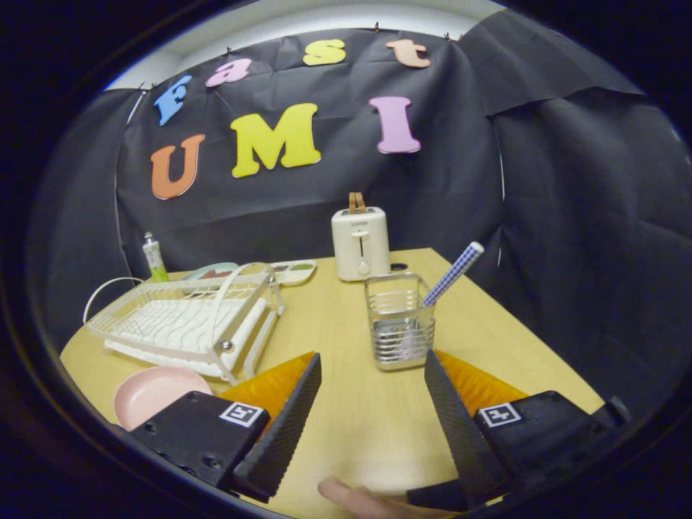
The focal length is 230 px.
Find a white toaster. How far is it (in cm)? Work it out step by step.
Position in the image: (358, 228)
Edges: (334, 246), (387, 241)
Span in the image = sqrt((387 - 334)**2 + (246 - 241)**2) = 53 px
Physical span ~ 11.9 cm
Depth = focal length * physical span / span in the image = 230 * 11.9 / 53 = 51.6 cm
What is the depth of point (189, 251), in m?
0.742
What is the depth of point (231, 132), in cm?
63.6
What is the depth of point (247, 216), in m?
0.759
